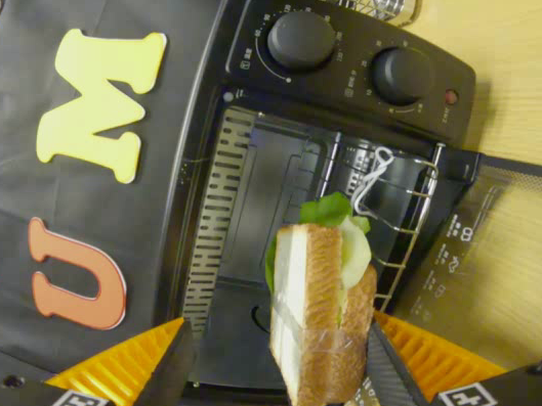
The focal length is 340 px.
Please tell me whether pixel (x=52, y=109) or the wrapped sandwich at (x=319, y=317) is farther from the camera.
pixel (x=52, y=109)
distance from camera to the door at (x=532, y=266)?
13.4 cm
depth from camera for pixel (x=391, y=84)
14.6 cm
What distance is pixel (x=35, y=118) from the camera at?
65.6 cm
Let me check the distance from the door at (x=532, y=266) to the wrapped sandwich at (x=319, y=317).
12.0 cm
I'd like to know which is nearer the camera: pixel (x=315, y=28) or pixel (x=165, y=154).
pixel (x=315, y=28)
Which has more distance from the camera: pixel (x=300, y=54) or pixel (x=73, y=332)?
pixel (x=73, y=332)
